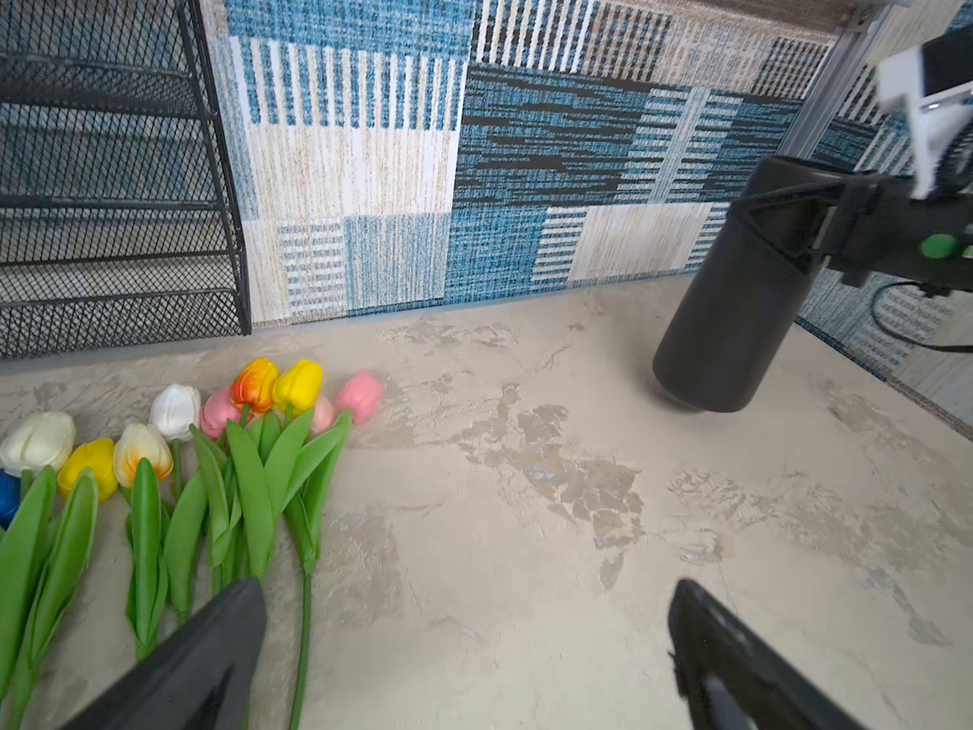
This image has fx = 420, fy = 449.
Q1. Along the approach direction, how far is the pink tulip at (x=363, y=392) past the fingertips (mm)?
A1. Estimated 264 millimeters.

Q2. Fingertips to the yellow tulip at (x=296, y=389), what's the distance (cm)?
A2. Something like 26.6 centimeters.

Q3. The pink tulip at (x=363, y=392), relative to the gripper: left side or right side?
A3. Confirmed: left.

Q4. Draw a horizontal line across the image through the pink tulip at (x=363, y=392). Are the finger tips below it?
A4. Yes.

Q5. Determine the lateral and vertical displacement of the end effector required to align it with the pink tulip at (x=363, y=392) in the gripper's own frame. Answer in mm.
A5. The in-plane displacement from the gripper axis to the pink tulip at (x=363, y=392) amounts to 85 millimeters to the left and 102 millimeters down.

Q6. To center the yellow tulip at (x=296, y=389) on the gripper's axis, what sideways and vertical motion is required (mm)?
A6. Move the gripper 125 millimeters to the left and 75 millimeters down.

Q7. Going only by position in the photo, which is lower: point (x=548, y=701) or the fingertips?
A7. In the photo, point (x=548, y=701) appears lower than the fingertips.

